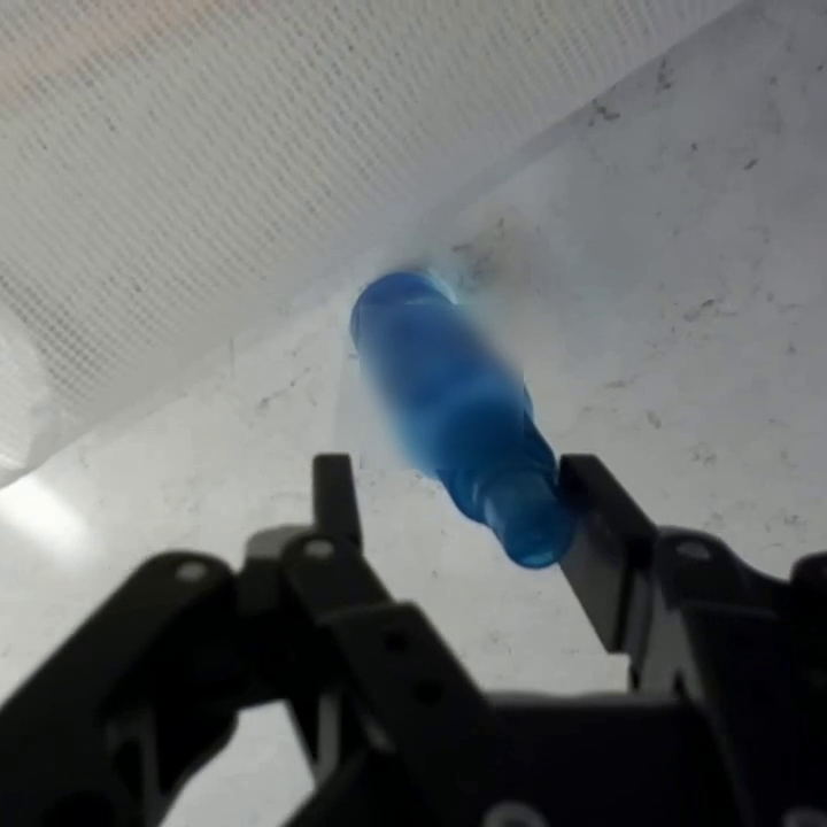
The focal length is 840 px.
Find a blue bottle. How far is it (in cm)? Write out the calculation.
Location: (449, 379)
Endpoints: (412, 462), (518, 379)
Size in the image = √((518 − 412)² + (462 − 379)²) = 135 px
Actual size ≈ 3.0 cm
Depth = focal length × actual size / size in the image = 840 × 3.0 / 135 = 18.7 cm
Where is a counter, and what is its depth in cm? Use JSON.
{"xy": [765, 346], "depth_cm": 28.2}
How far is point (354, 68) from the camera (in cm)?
23.2
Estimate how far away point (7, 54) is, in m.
0.222
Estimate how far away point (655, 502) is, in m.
0.303
